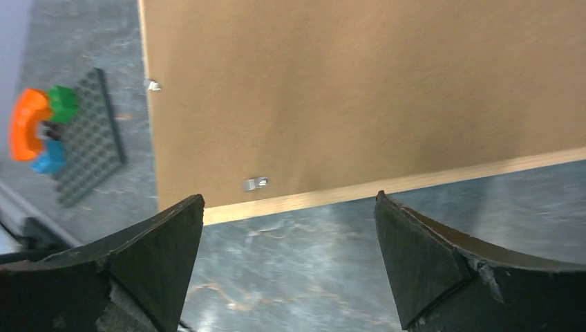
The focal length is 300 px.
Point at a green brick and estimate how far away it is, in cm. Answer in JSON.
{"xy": [61, 95], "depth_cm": 35.3}
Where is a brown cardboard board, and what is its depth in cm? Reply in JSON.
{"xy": [328, 95], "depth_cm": 19.8}
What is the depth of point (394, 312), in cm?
19.2
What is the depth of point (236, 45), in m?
0.236
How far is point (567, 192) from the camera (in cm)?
15.5
